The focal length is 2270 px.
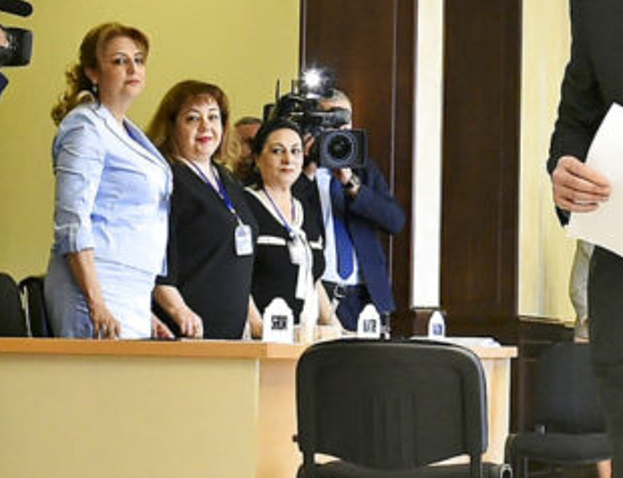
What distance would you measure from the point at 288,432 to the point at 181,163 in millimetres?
1000

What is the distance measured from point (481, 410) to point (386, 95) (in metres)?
3.70

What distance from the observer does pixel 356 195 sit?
27.6 ft

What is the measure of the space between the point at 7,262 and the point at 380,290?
6.03 m

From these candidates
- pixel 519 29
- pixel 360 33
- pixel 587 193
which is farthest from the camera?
pixel 519 29

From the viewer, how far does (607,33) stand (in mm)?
3985

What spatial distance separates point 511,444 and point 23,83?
678 cm

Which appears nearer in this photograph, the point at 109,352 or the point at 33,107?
the point at 109,352

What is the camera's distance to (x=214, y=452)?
559 cm

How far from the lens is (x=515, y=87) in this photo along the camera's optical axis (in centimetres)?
1135

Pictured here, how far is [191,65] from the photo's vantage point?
13.8 m

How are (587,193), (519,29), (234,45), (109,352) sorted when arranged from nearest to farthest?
(587,193) < (109,352) < (519,29) < (234,45)

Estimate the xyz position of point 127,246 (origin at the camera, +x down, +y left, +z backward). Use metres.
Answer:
(0.02, 0.51, -6.24)

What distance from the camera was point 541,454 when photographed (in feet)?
26.4

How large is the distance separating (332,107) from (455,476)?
2.64 meters

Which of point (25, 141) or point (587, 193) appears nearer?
point (587, 193)

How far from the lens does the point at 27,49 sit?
4.73 meters

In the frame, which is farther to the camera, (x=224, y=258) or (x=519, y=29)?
(x=519, y=29)

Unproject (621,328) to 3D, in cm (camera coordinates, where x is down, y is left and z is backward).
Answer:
(15, -53, -387)

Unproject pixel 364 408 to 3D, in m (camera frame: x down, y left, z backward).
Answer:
(0.43, -0.13, -5.74)

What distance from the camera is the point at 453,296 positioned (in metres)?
11.3

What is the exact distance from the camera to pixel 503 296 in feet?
37.1

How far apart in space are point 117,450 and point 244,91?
8247 millimetres
